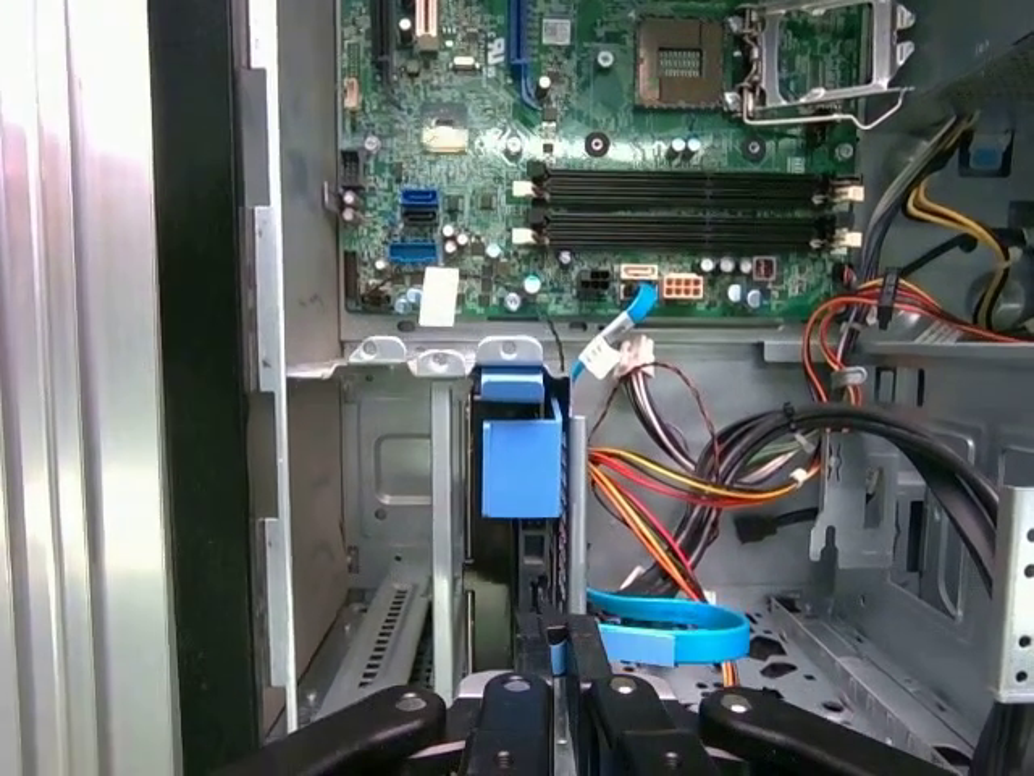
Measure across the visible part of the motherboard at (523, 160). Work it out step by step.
Real size ≈ 24.1 cm
Endpoints: (340, 160), (853, 160)
Size in the image = 853 − 340 = 513 px
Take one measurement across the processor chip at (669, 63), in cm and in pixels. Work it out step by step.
Real size ≈ 3.9 cm
Endpoints: (638, 63), (722, 63)
Size in the image = 722 − 638 = 84 px
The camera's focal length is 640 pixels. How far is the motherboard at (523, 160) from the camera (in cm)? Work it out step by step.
Depth = focal length × real size / size in the image = 640 × 24.1 / 513 = 30.1 cm
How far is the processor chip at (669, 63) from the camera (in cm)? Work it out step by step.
Depth = focal length × real size / size in the image = 640 × 3.9 / 84 = 29.7 cm
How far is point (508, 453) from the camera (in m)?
0.169
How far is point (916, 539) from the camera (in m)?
0.322
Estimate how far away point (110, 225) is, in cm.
31.5
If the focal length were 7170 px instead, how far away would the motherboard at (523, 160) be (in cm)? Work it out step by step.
Depth = focal length × real size / size in the image = 7170 × 24.1 / 513 = 336.8 cm
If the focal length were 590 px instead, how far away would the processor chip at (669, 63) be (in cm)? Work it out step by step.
Depth = focal length × real size / size in the image = 590 × 3.9 / 84 = 27.4 cm
